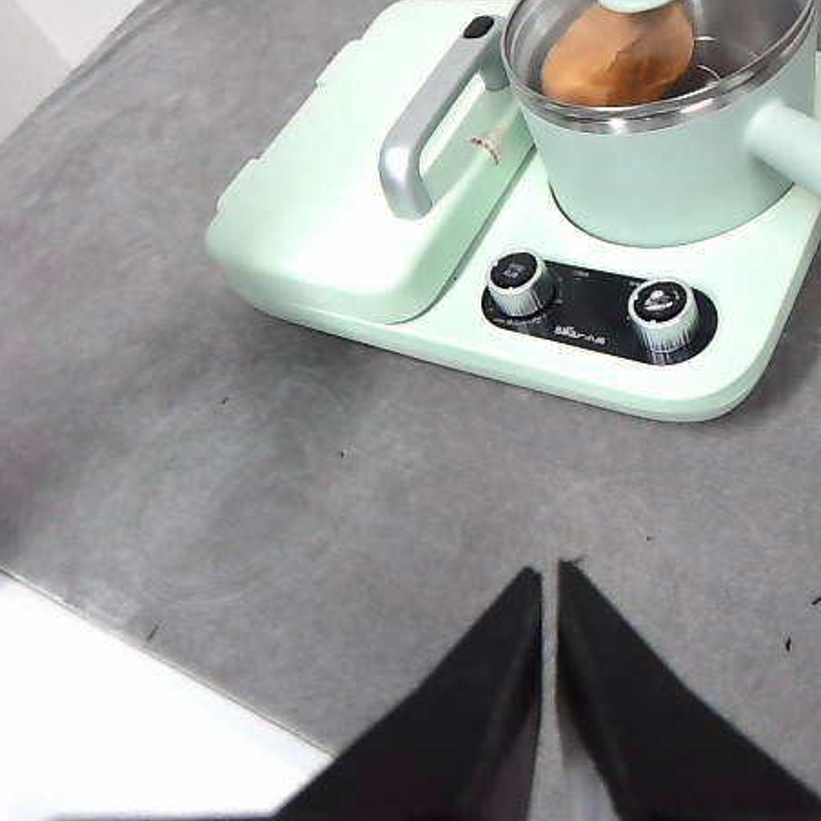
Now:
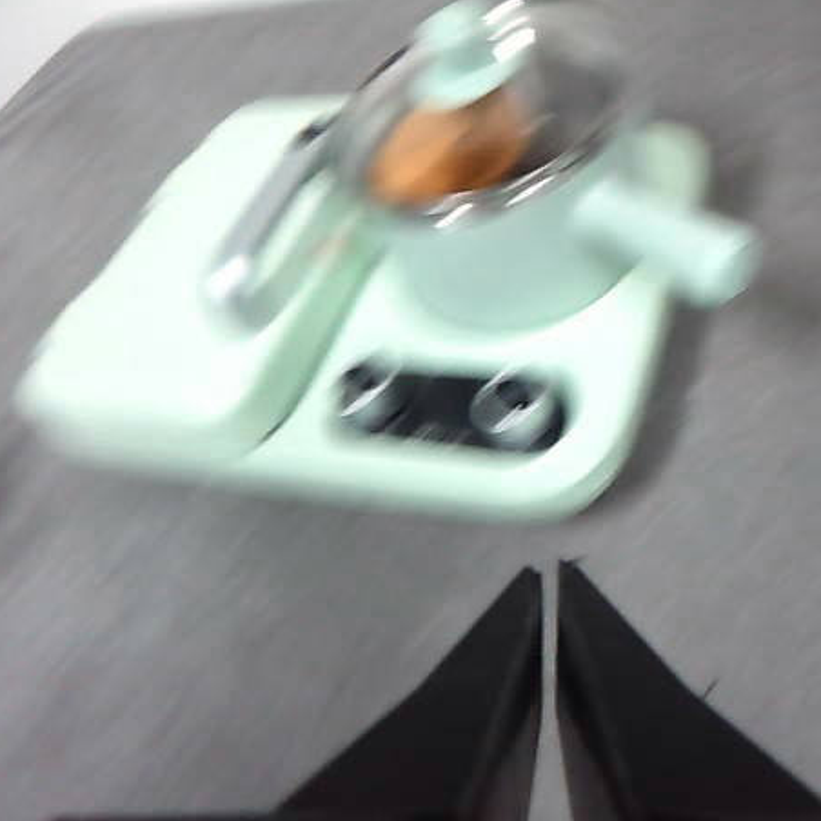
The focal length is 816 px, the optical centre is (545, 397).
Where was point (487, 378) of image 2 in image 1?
[632, 286]
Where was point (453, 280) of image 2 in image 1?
[615, 183]
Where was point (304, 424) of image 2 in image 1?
[456, 304]
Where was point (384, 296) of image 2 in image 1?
[537, 195]
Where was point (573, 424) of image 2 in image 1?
[712, 339]
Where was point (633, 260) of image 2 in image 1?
[786, 189]
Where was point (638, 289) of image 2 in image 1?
[788, 218]
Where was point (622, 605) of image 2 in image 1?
[737, 516]
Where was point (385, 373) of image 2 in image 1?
[533, 268]
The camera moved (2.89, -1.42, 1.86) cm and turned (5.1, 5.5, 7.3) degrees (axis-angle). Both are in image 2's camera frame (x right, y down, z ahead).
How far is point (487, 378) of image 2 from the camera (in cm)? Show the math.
Same point in image 1: (632, 286)
Lens distortion: small
Without the rotation = (632, 286) rotated by (-5.1, -5.5, -7.3) degrees = (543, 354)
Disparity in x = 543 - 487 = 56 px
Pixels from centre = 543 - 545 = -2 px
Depth = (focal length · move right - pixels from centre · move ahead) / disparity = (816 · 2.89 - (-2) · 1.86) / 56 = (2358.24 - (-3.72)) / 56 = 2361.96 / 56 = 42.2 cm
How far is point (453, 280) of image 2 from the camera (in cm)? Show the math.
Same point in image 1: (615, 183)
Lens distortion: small
Without the rotation = (615, 183) rotated by (-5.1, -5.5, -7.3) degrees = (513, 257)
Disparity in x = 513 - 453 = 60 px
Pixels from centre = 513 - 545 = -32 px
Depth = (focal length · move right - pixels from centre · move ahead) / disparity = (816 · 2.89 - (-32) · 1.86) / 60 = (2358.24 - (-59.52)) / 60 = 2417.76 / 60 = 40.3 cm
